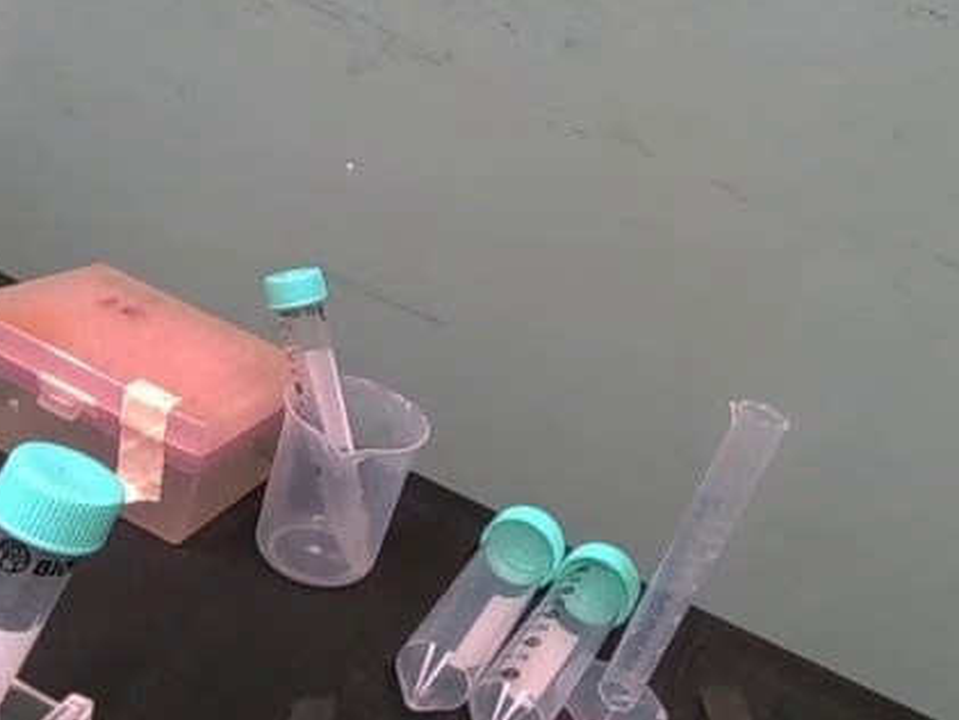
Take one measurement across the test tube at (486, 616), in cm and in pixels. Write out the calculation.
Actual size ≈ 2.9 cm
Edge pixels: (448, 589), (509, 633)
Size in pixels = √((509 − 448)² + (633 − 589)²) = 75 px
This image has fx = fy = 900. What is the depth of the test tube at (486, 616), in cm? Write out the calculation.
Depth = focal length × actual size / size in pixels = 900 × 2.9 / 75 = 34.8 cm
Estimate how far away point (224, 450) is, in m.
0.34
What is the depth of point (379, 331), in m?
0.71
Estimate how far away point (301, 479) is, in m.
0.34
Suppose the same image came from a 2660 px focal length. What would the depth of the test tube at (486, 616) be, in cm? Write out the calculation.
Depth = focal length × actual size / size in pixels = 2660 × 2.9 / 75 = 102.9 cm
